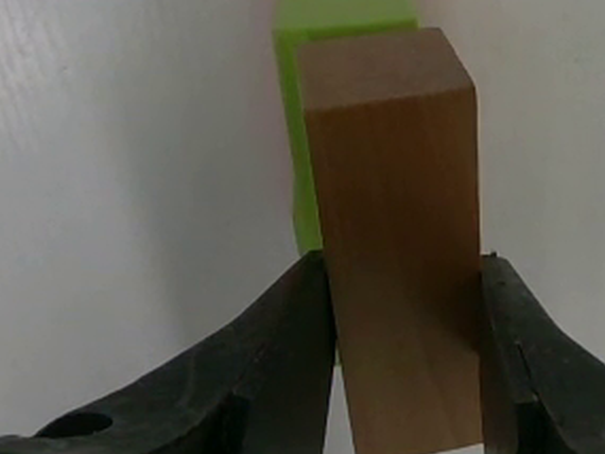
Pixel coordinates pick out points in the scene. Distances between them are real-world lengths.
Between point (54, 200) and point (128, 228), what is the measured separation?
0.78 inches

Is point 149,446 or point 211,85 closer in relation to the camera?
point 149,446

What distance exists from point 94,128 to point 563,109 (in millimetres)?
121

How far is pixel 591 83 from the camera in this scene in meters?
0.21

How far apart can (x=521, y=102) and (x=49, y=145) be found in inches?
4.74

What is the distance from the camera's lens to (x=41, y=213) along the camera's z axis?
0.23 metres

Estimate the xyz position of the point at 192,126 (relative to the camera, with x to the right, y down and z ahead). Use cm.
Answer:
(-2.7, -2.6, 21.7)

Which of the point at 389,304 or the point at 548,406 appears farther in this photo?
the point at 389,304

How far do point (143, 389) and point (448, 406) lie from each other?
74 millimetres

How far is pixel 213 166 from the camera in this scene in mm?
224

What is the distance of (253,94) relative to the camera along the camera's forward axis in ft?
0.69

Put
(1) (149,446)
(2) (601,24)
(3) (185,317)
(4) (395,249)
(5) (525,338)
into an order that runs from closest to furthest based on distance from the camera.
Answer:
(1) (149,446) → (5) (525,338) → (4) (395,249) → (2) (601,24) → (3) (185,317)

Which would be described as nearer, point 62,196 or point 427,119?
point 427,119

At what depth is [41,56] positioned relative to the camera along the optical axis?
0.21 m

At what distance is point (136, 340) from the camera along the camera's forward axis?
0.26 meters

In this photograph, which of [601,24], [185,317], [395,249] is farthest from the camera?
[185,317]

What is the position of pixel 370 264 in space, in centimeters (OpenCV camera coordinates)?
(1.1, 0.6, 13.3)

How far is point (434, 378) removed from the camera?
0.15 m

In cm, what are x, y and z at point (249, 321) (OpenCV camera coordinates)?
(-0.7, 1.2, 11.2)

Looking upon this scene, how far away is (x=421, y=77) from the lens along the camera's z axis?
0.12 metres

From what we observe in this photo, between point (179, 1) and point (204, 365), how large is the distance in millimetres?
124

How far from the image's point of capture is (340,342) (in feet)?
0.47
